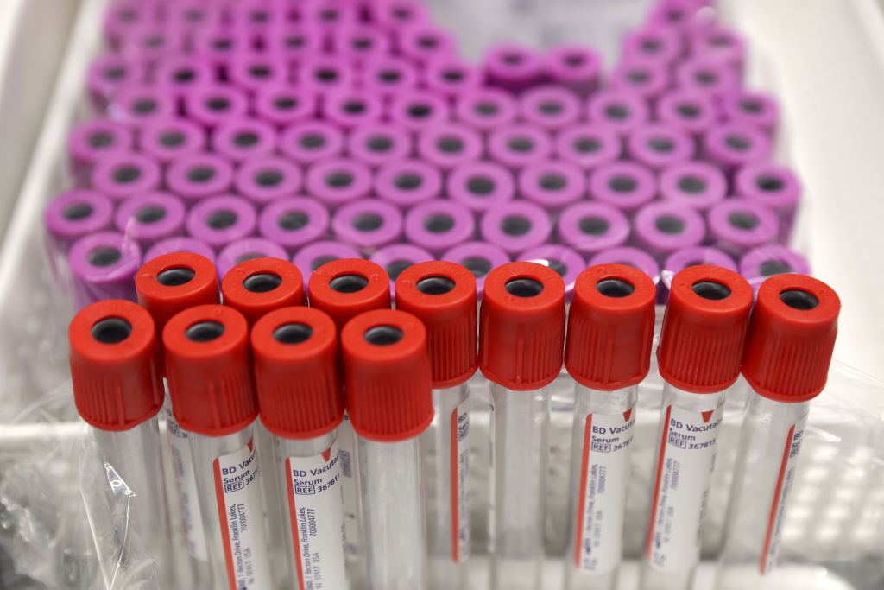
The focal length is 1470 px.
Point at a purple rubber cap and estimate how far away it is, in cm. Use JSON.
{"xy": [104, 268], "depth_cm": 32.9}
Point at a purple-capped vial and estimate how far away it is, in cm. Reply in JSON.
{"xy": [592, 227], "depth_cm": 34.8}
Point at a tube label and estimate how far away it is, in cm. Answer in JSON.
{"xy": [682, 487], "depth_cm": 29.4}
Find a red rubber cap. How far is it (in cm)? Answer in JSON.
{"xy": [210, 370], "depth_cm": 26.6}
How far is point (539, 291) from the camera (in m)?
0.282
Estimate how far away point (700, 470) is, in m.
0.292
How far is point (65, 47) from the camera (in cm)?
42.3
